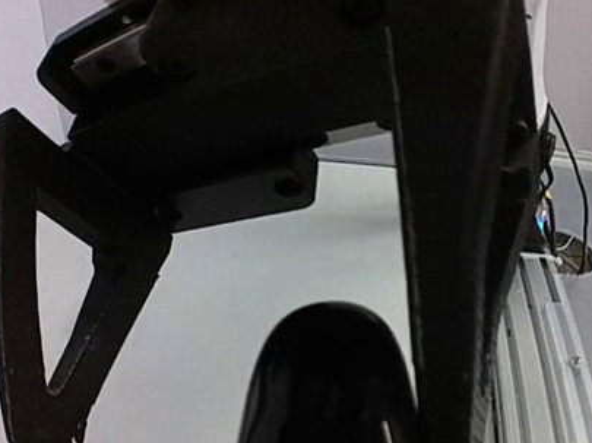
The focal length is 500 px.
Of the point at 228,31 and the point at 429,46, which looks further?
the point at 228,31

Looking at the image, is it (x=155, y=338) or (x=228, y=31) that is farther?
(x=155, y=338)

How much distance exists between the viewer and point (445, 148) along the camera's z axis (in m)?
0.059

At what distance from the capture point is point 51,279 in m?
0.562

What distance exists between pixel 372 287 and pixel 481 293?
0.477 metres

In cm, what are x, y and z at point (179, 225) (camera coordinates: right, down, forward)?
(-3.6, 0.1, 15.0)

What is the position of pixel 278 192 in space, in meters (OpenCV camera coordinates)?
(-0.005, -0.008, 0.132)

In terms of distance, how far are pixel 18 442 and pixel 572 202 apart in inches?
28.74

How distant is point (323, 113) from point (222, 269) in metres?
0.463

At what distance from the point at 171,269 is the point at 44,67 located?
46.9 cm

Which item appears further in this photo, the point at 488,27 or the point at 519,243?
the point at 519,243

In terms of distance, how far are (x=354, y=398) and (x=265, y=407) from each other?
1.3 centimetres

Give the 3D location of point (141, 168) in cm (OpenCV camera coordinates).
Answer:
(-4.3, -1.5, 13.4)

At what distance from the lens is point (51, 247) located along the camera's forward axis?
2.034ft

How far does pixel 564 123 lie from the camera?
2.430 feet

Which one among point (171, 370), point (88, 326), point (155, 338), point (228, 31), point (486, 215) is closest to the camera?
point (486, 215)

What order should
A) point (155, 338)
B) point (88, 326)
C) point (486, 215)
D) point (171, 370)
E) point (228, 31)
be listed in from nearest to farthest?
1. point (486, 215)
2. point (228, 31)
3. point (88, 326)
4. point (171, 370)
5. point (155, 338)

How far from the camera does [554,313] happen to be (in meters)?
0.464

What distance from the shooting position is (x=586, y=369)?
396mm

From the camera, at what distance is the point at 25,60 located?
777mm

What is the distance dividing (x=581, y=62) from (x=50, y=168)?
801 mm

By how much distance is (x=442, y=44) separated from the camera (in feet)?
0.202

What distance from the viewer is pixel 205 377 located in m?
0.430
